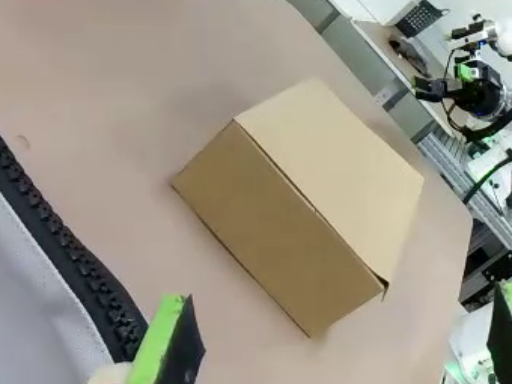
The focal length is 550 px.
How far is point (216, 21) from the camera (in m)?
0.747
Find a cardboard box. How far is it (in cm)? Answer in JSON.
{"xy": [295, 185], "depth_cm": 42.0}
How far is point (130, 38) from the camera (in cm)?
55.4
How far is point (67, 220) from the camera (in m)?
0.343
